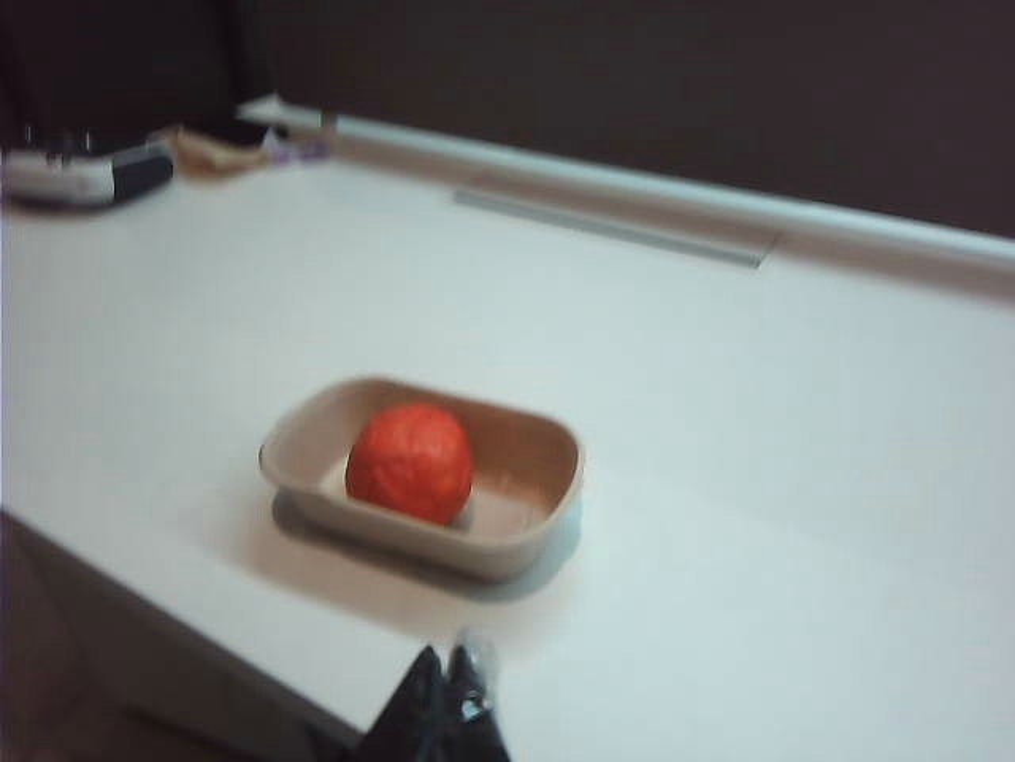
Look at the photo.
- For a 4 centimetres opening, is the orange at <409, 459> narrow enough?
= no
